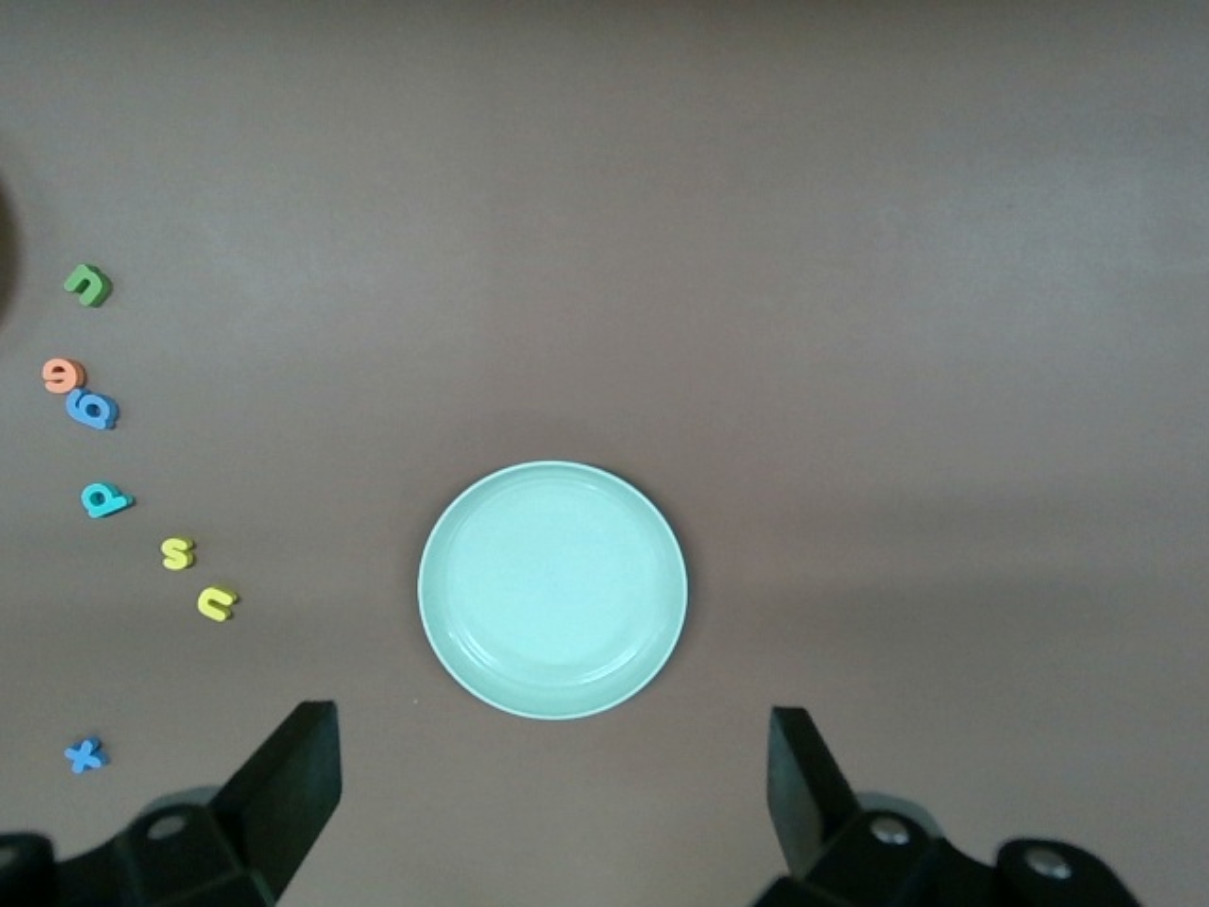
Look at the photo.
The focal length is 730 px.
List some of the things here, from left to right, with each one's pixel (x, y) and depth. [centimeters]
orange letter: [61, 376]; 54.0 cm
blue letter: [85, 407]; 54.4 cm
blue letter: [101, 499]; 56.1 cm
yellow letter: [178, 552]; 56.0 cm
yellow letter: [216, 601]; 56.5 cm
turquoise plate: [548, 590]; 56.0 cm

